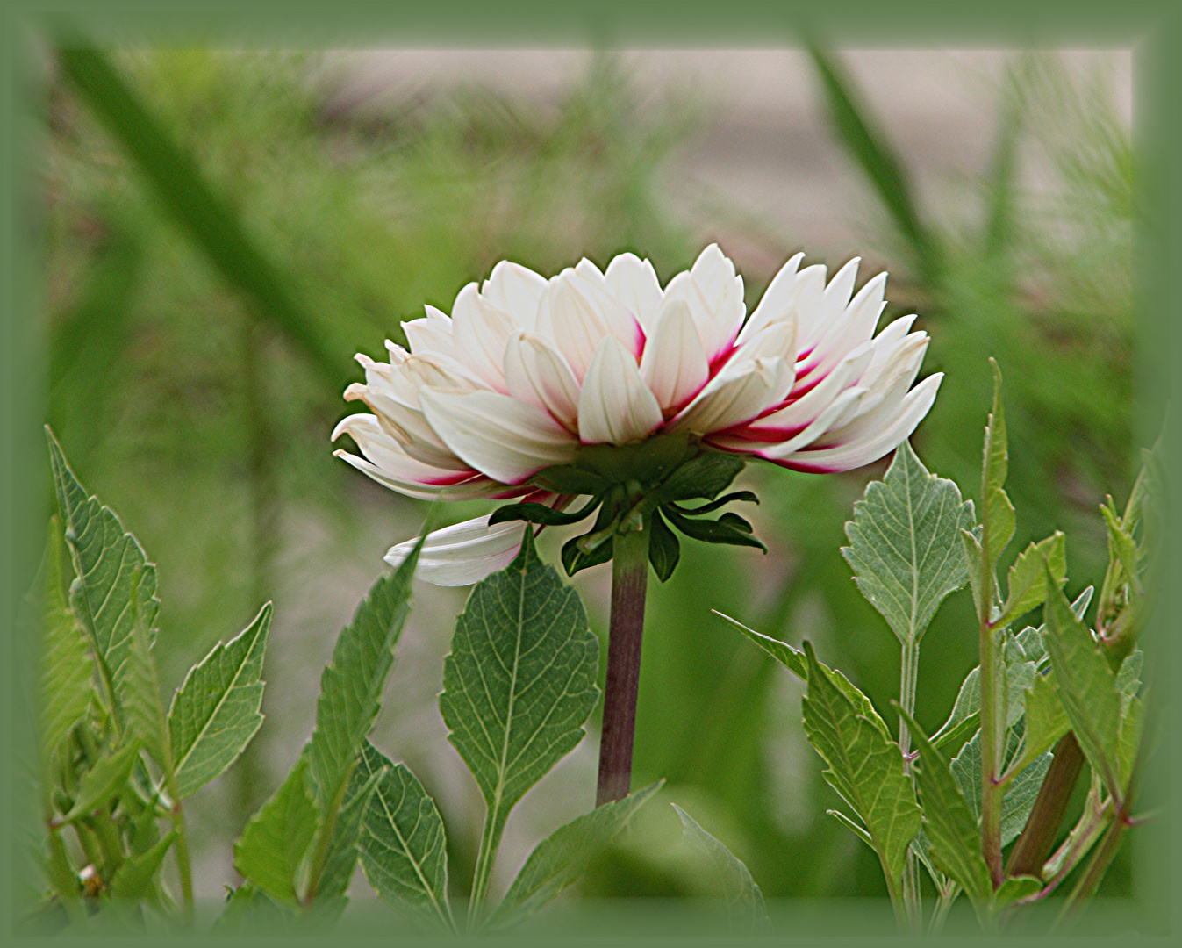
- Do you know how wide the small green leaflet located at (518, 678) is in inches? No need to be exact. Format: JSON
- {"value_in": 1}
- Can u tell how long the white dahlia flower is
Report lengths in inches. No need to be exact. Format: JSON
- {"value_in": 4}
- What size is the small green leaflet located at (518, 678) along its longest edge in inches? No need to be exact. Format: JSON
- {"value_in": 2}
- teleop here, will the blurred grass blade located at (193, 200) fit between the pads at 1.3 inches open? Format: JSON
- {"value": true}
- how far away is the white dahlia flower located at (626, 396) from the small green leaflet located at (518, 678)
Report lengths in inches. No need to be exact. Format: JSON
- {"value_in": 2}
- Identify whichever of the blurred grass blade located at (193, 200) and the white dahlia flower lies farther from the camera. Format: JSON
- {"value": "blurred grass blade"}
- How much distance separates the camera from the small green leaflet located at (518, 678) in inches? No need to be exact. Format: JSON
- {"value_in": 11}
